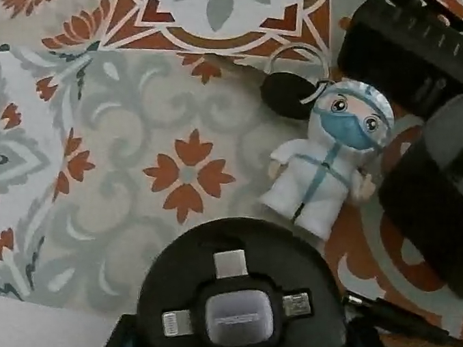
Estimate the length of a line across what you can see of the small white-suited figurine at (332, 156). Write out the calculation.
True size ≈ 2.6 cm
Opposite edges: (307, 136), (373, 190)
Size in pixels = √((373 − 307)² + (190 − 136)²) = 85 px
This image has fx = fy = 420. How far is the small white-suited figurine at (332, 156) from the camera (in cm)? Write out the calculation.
Depth = focal length × true size / size in pixels = 420 × 2.6 / 85 = 12.8 cm
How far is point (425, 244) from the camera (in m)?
0.12
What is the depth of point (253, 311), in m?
0.10
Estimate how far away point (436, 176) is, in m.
0.10
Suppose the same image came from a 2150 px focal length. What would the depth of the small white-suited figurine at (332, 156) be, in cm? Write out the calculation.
Depth = focal length × true size / size in pixels = 2150 × 2.6 / 85 = 65.8 cm
